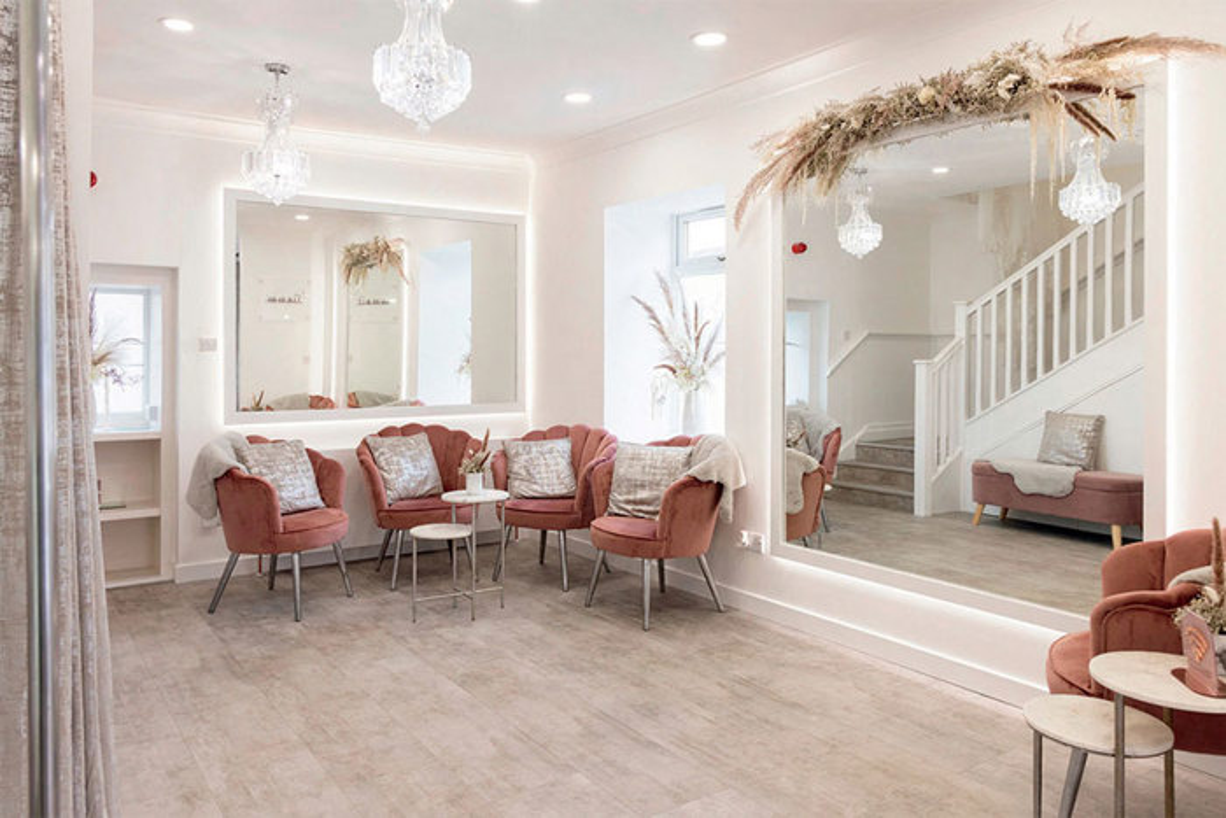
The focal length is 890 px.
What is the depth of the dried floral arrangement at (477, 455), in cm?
484.0
